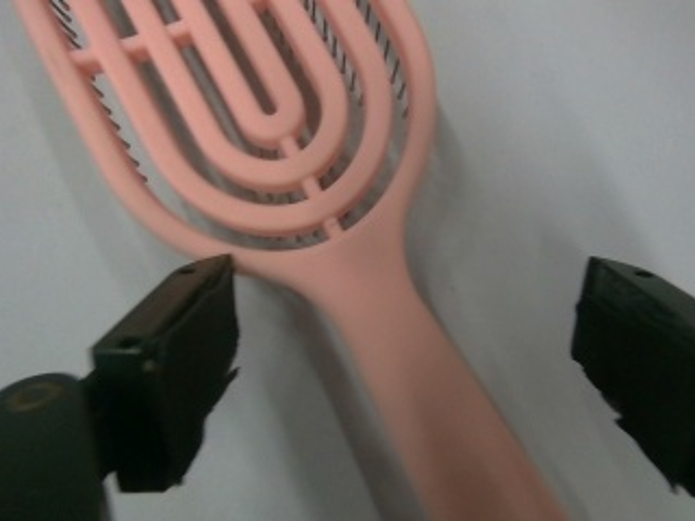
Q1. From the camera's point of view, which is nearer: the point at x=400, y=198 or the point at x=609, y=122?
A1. The point at x=400, y=198

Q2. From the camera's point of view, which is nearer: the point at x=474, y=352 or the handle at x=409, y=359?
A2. The handle at x=409, y=359

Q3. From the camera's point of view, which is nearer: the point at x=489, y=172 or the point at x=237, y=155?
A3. The point at x=237, y=155

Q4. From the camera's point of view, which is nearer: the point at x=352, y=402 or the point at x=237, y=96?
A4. The point at x=237, y=96

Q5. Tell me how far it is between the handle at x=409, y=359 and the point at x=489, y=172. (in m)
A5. 0.065 m

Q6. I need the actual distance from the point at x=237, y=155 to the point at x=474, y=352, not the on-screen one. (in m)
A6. 0.081 m

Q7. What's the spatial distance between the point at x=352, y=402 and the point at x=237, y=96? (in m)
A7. 0.081 m

